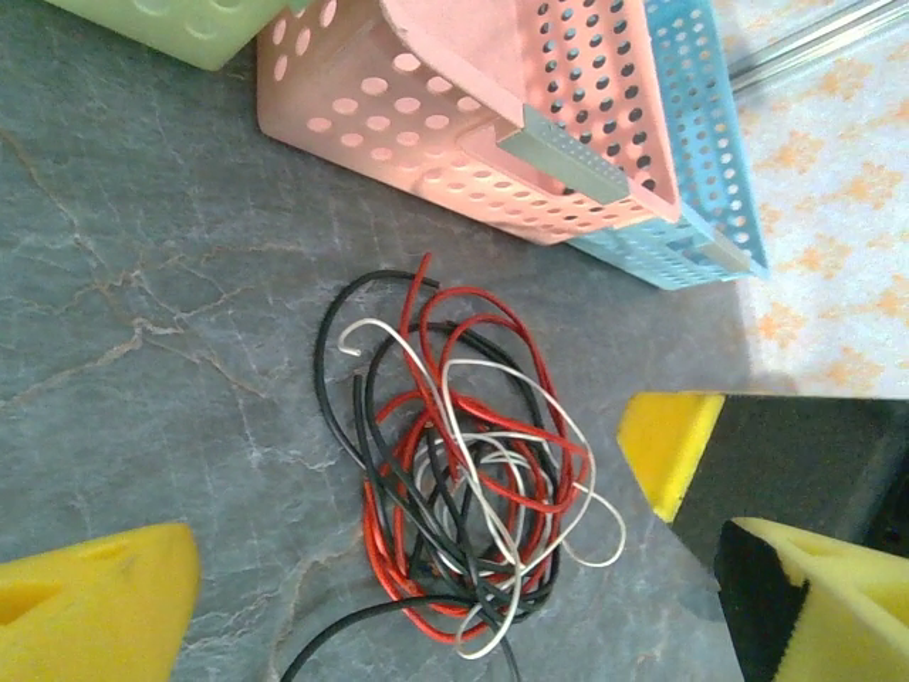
[request] In a right-to-left scan of the image, is the blue basket at pixel (x=715, y=245) met before or after the midpoint?
[reply] before
[request] If this photo were flipped horizontally, which side would the blue basket at pixel (x=715, y=245) be on, left or right?
[reply] left
[request] To find the green basket at pixel (x=200, y=31) in a copy of this photo rotated 180 degrees, should you look on the right or left?
[reply] right
